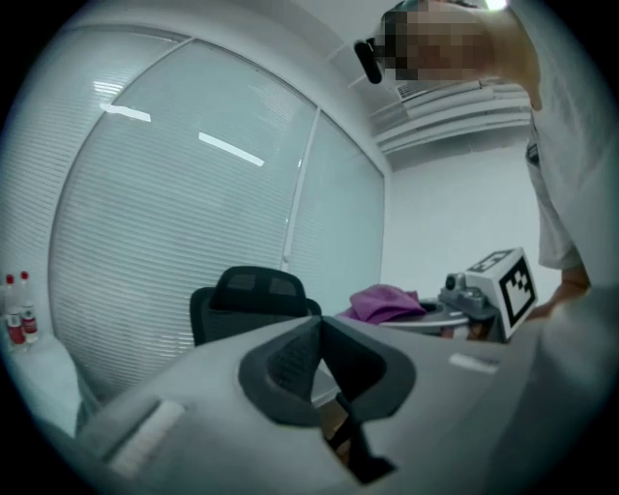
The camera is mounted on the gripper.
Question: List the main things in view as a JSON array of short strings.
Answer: ["black office chair", "purple cloth", "bottles with red caps", "white box with black-and-white square markers", "person in a white top", "glass panels with blinds", "black gripper jaws"]

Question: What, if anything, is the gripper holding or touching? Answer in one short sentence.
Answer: The gripper does not appear to be holding anything.

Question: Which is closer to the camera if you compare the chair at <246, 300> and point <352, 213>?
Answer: The closer one is the chair at <246, 300>.

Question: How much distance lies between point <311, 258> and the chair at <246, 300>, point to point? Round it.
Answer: About 46 centimeters, straight-line.

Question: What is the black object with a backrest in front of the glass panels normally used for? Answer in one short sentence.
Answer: It is a chair, normally used for sitting on.

